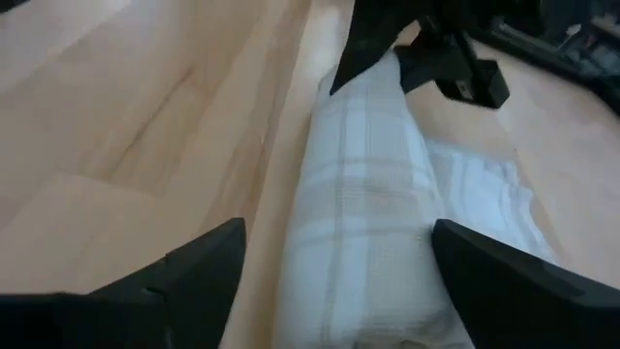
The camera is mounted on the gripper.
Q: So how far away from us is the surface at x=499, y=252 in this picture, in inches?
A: about 3.1 inches
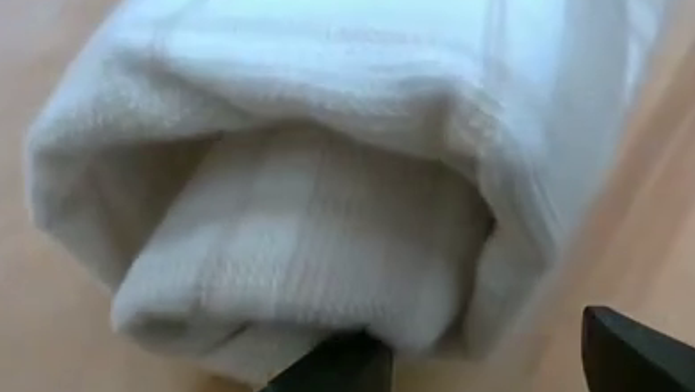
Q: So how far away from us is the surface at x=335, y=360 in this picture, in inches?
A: about 3.1 inches
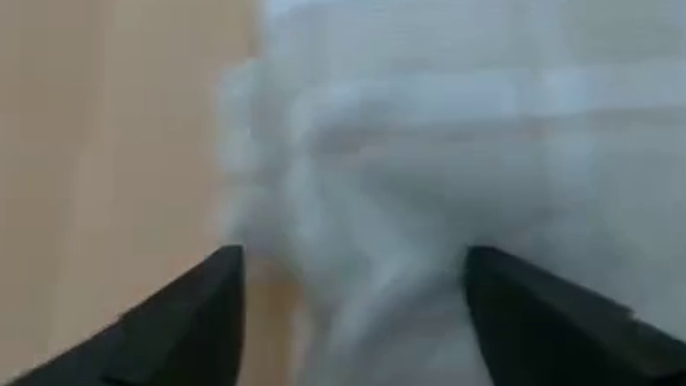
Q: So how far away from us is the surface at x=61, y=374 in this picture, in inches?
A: about 2.4 inches
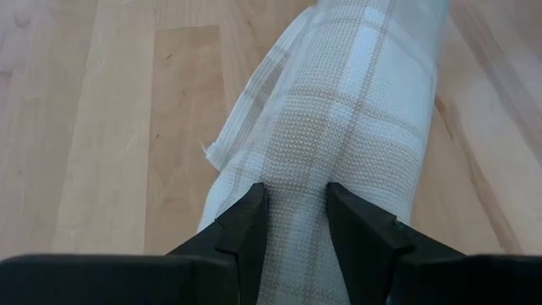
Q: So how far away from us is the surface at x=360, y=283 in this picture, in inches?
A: about 3.1 inches
